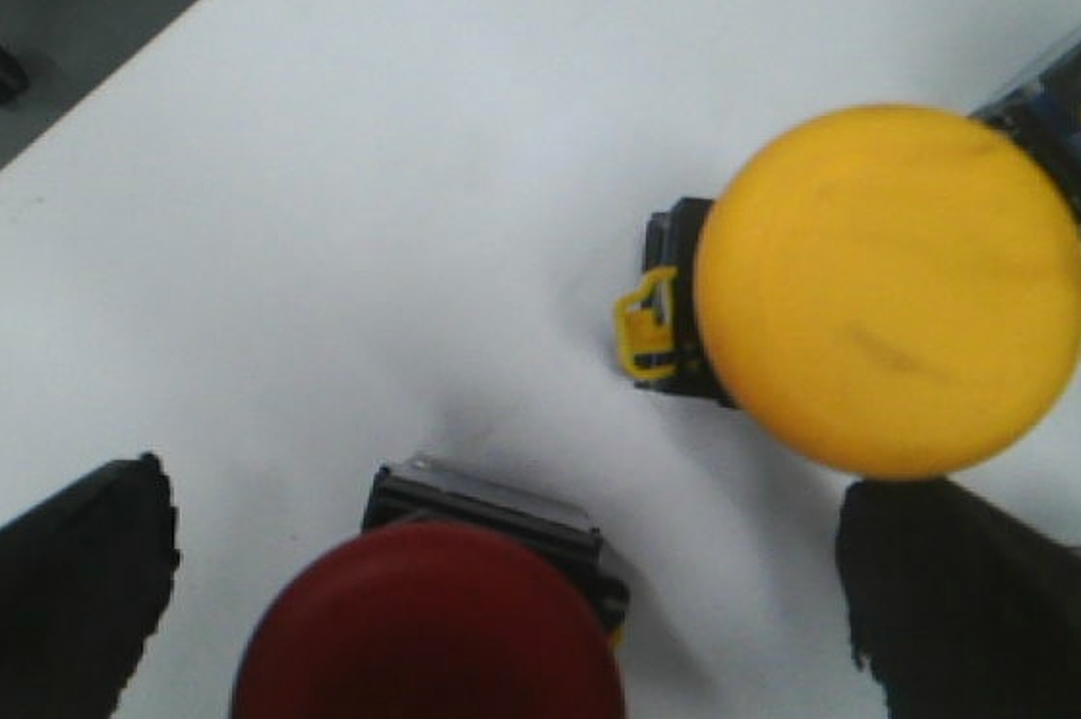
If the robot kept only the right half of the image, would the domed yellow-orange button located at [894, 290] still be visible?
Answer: yes
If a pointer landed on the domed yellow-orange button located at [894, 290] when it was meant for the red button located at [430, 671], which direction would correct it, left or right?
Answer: left
